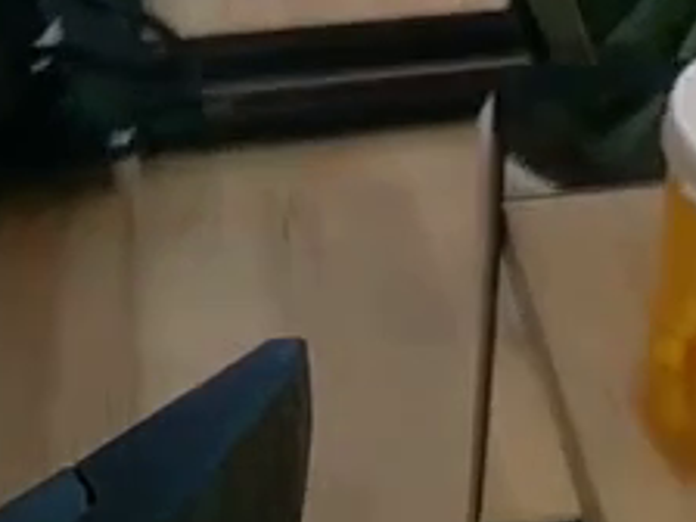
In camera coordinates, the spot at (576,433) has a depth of 18 cm.
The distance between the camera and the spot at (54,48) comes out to 47 cm.
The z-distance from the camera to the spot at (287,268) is 42 cm.
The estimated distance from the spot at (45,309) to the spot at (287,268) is 10 cm.
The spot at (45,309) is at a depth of 41 cm.
